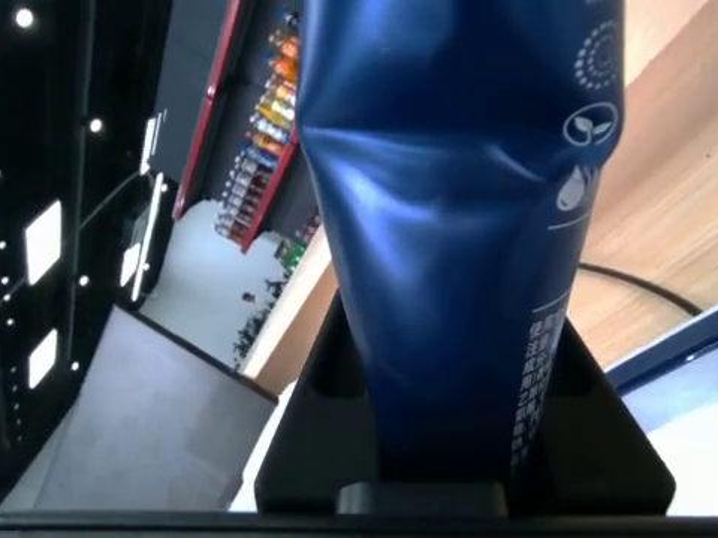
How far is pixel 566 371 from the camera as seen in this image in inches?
3.38

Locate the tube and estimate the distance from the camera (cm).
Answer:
[446, 224], 5.3 cm

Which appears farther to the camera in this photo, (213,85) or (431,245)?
(213,85)

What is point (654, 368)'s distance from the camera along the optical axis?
173 millimetres

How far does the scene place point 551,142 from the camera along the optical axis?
50 mm

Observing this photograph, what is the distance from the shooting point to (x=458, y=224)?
52 mm

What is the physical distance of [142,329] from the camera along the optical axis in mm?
683

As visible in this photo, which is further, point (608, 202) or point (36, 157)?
point (36, 157)

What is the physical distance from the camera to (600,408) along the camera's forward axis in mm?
76

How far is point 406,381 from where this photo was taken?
6.5cm

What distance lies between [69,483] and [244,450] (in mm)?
312

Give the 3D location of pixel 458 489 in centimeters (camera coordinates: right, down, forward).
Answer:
(1.3, 2.9, 6.4)

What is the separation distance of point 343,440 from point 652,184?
33.3 centimetres

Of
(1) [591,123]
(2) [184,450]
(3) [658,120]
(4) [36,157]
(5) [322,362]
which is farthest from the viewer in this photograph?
(4) [36,157]

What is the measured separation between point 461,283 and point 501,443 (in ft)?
0.092

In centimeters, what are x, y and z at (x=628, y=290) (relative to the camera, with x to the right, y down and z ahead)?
(17.4, 1.4, 30.1)

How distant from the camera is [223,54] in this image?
6.190 ft
